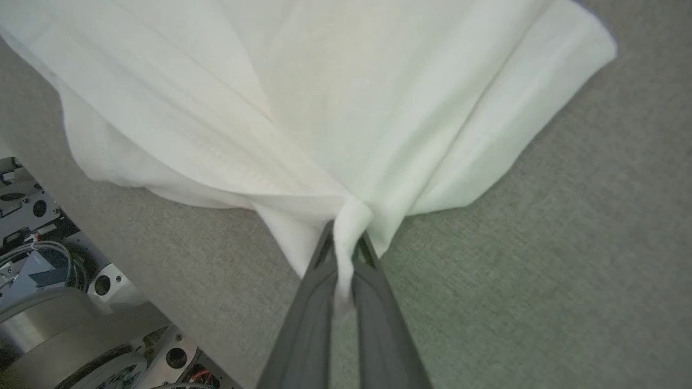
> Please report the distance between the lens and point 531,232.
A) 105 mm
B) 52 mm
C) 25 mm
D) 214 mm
A)
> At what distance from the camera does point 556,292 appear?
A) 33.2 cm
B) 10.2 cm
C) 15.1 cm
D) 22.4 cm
B)
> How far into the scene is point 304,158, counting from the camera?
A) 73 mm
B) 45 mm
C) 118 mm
C)
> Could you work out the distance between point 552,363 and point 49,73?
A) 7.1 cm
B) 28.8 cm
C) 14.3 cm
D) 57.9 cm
B)
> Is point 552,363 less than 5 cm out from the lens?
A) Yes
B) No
B)
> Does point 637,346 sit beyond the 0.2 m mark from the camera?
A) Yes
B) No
B)
